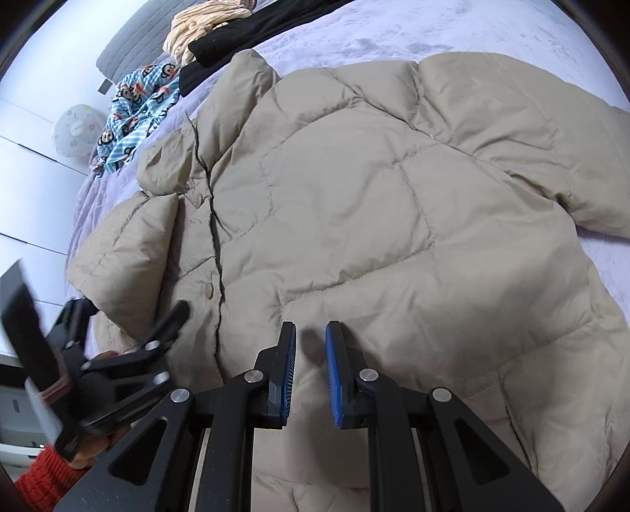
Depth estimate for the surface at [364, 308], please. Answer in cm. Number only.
11.9
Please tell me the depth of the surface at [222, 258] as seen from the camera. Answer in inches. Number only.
7.8
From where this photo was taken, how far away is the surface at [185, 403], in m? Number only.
0.061
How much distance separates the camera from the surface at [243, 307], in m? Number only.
0.168
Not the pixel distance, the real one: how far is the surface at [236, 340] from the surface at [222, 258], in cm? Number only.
7.4
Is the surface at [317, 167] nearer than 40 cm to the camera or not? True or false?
True
